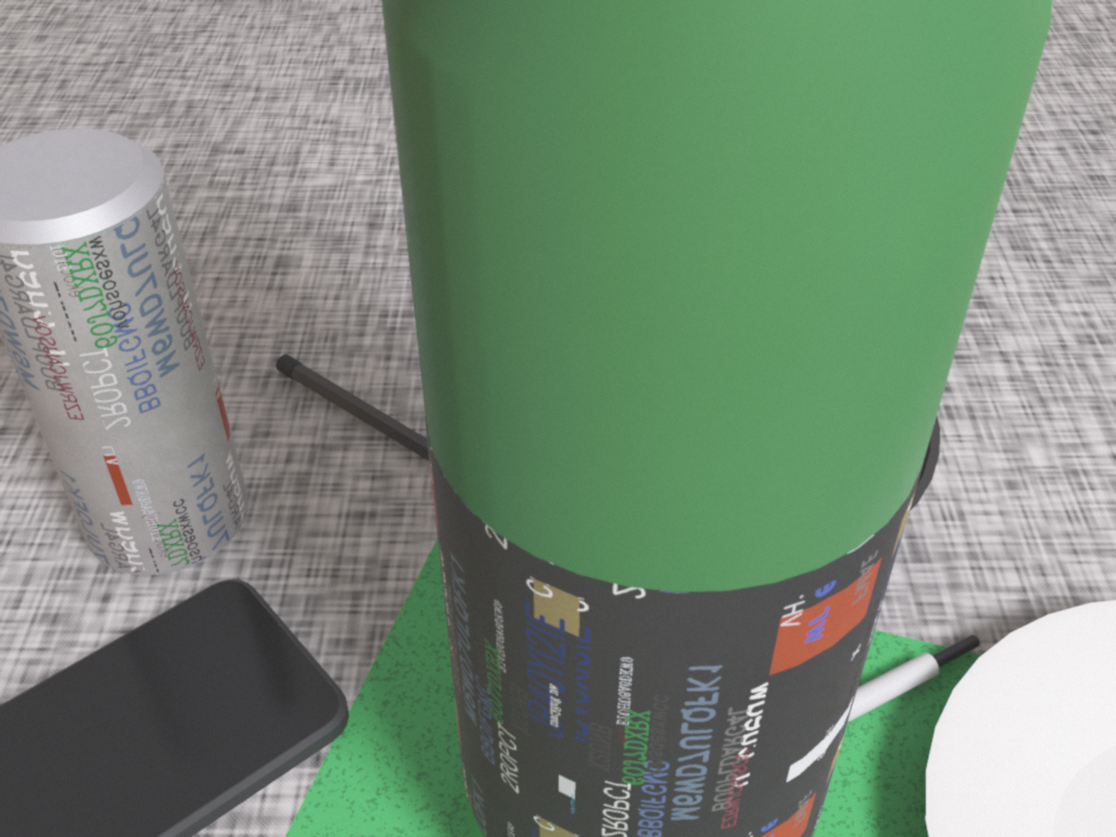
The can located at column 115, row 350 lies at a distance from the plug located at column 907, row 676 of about 23.9 cm.
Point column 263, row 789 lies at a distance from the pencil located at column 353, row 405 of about 14.9 cm.
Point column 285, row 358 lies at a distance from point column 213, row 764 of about 17.3 cm.
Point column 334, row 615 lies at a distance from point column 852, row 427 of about 24.3 cm.
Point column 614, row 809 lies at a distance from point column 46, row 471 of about 27.4 cm.
